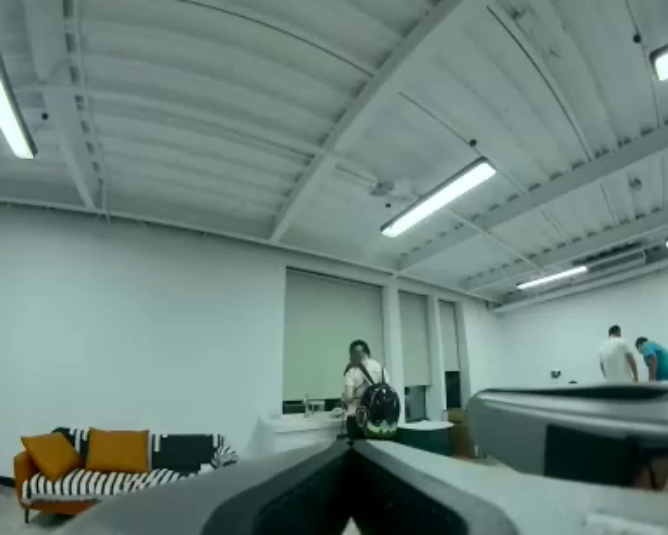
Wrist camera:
**Please compare the spot at x=431, y=410 and the spot at x=170, y=272 and say which is nearer to the camera.**
The spot at x=170, y=272

**Which one is closer up, the spot at x=480, y=216 or the spot at x=220, y=455?**
The spot at x=220, y=455

**Which is closer to where the photo was taken from, the spot at x=159, y=295 or the spot at x=497, y=241?**
The spot at x=159, y=295

**Estimate the camera's range to the spot at x=309, y=410. I need it in m. No need to be exact.**
2.5 metres

**How far off is the spot at x=220, y=455 from the spot at x=309, y=410 (m)? No need to be exact.**
1.0 metres

